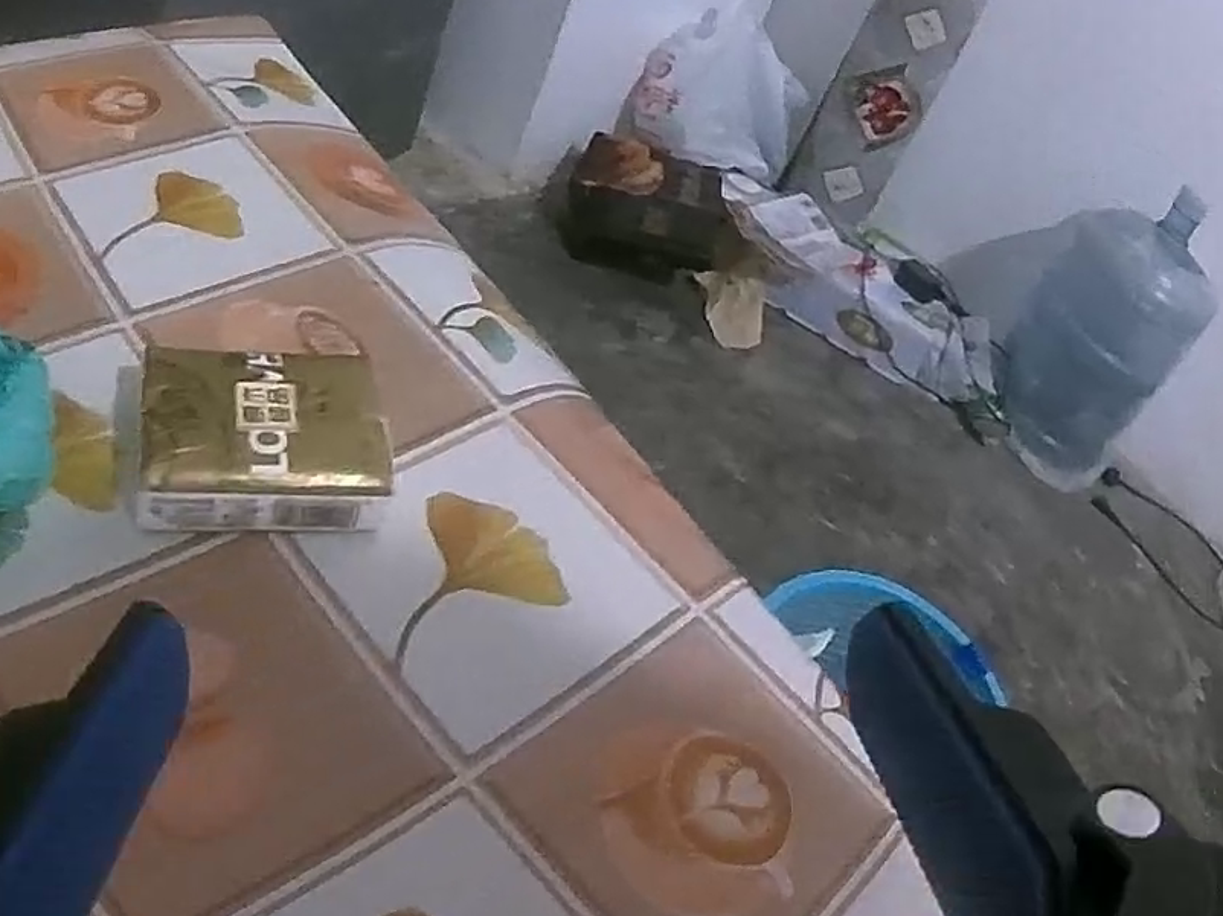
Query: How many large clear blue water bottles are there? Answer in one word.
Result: One
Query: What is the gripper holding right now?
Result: The gripper isn't holding anything; its jaws are open and empty.
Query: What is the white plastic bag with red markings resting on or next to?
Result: It is by the wall, on or right behind a dark box on the floor.
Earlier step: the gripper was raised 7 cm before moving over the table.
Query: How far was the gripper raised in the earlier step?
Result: The gripper was raised 7 cm.
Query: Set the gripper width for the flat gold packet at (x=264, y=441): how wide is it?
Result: 0.074 m
